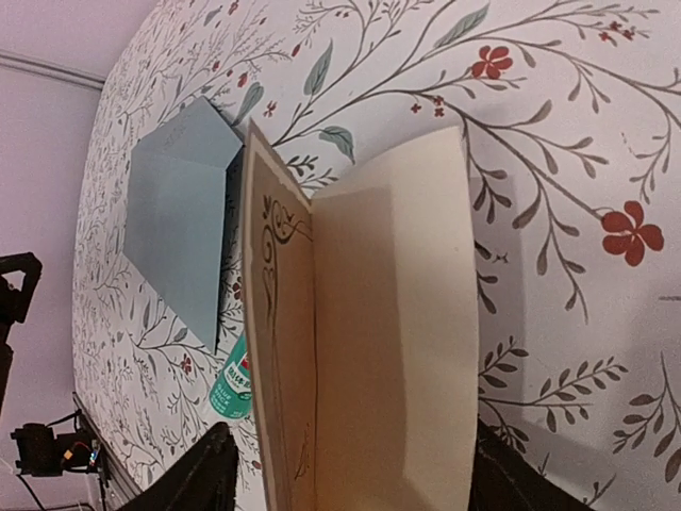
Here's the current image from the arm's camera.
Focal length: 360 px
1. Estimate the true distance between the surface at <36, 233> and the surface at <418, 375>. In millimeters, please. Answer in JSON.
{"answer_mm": 840}
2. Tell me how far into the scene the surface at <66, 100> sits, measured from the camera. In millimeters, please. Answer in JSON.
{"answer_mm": 637}
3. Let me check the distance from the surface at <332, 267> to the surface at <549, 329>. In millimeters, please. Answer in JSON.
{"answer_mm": 77}
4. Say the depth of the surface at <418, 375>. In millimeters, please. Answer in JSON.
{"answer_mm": 102}
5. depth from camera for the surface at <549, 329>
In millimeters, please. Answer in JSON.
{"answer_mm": 94}
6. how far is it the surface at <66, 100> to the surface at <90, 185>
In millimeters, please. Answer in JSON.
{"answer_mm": 323}
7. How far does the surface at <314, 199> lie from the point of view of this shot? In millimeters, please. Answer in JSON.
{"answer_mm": 144}
